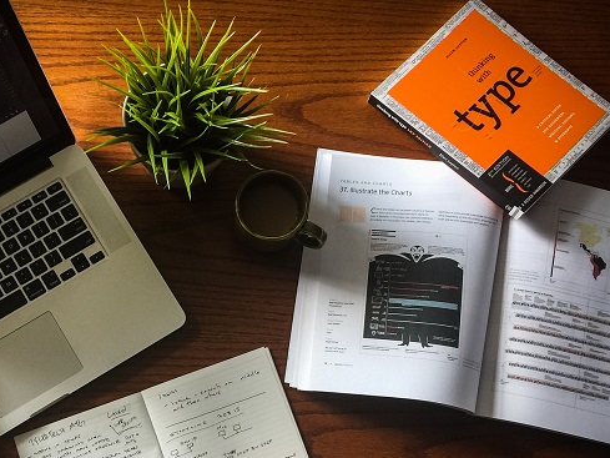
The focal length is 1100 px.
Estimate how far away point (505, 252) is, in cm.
121.4
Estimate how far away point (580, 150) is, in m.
1.190
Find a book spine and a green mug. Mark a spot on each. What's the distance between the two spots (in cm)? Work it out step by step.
Book spine: at (447, 159), depth ≈ 121.3 cm
Green mug: at (275, 212), depth ≈ 117.2 cm
Offset across the image ≈ 20.2 cm
Depth offset = 121.3 - 117.2 = 4.1 cm
Straight-line distance = √(offset across the image² + depth offset²) = √(20.2² + 4.1²) = 20.6 cm
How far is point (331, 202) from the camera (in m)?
1.217
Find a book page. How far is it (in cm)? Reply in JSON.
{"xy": [396, 282], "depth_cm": 119.7}
